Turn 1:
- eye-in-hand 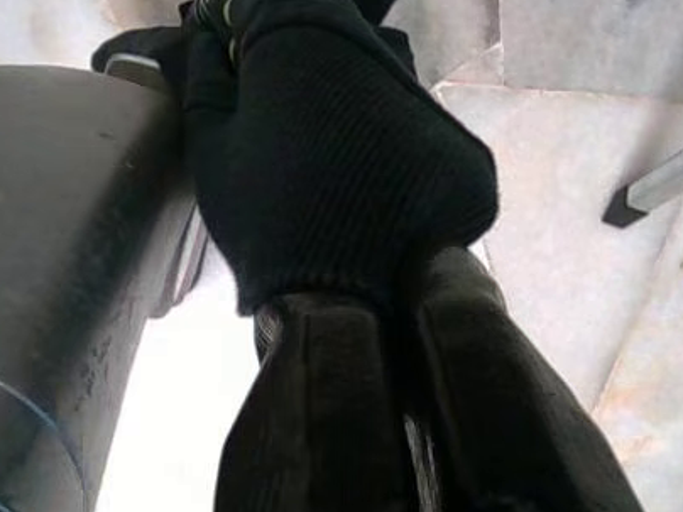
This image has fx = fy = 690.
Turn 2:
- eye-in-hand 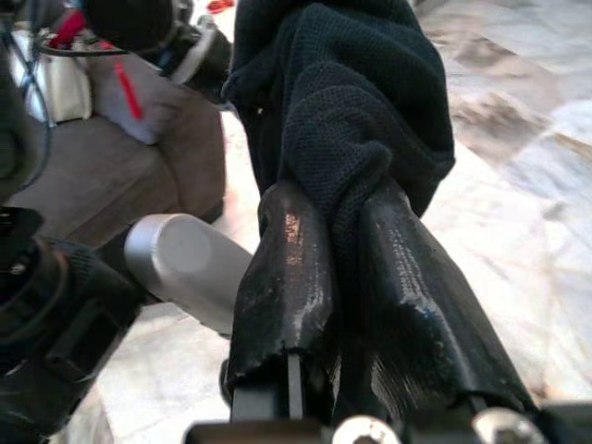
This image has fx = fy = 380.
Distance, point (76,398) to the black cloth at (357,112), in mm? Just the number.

320

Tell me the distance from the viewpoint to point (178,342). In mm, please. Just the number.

945

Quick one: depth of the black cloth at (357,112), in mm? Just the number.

80

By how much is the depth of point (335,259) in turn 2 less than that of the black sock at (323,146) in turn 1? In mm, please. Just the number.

26

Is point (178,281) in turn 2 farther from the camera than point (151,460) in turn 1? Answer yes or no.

no

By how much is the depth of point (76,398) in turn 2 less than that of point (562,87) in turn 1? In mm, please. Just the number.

334

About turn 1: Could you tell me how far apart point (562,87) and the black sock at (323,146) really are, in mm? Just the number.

578

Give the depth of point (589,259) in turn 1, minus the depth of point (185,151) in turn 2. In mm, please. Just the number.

-212

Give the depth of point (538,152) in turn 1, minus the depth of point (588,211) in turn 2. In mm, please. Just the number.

-485

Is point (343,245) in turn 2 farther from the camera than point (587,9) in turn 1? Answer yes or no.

no

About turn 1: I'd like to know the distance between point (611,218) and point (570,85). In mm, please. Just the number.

136

